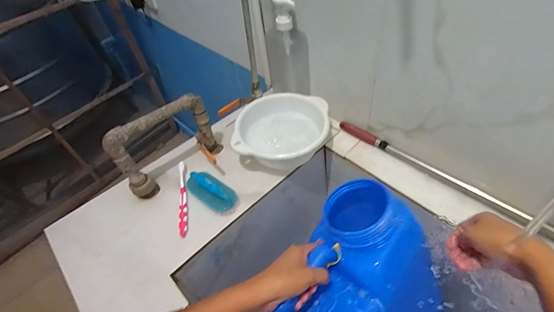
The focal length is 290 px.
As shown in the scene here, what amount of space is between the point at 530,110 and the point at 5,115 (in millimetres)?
1796

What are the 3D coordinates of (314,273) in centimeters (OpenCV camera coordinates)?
(5.1, 15.7, 38.6)

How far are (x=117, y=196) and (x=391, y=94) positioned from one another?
610 mm

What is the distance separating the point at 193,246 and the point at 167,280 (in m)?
0.066

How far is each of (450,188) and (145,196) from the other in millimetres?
616

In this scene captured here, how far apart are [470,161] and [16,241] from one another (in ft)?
6.613

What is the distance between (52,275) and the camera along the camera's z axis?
59.22 inches

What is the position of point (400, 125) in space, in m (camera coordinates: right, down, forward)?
(0.257, -0.063, 0.578)

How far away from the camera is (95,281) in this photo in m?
0.522

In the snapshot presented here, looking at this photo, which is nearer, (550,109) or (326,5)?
(550,109)

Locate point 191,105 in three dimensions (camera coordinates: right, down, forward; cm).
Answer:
(-16.7, -10.0, 58.6)

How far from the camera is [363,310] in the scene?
0.402 meters

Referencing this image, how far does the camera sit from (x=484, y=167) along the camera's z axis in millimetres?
463

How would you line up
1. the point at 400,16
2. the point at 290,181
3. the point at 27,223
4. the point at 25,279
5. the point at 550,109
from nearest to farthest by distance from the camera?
the point at 550,109 < the point at 400,16 < the point at 290,181 < the point at 25,279 < the point at 27,223

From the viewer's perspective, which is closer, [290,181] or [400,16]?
[400,16]

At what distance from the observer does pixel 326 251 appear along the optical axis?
42.0cm

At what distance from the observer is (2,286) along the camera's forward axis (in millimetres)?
1451

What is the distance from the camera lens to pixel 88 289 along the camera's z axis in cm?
51.0

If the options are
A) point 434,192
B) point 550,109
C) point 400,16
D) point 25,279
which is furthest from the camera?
point 25,279

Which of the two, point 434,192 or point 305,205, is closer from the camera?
point 434,192

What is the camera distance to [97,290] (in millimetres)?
511

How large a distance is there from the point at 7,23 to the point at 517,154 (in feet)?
5.550

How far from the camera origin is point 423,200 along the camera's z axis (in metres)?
0.549
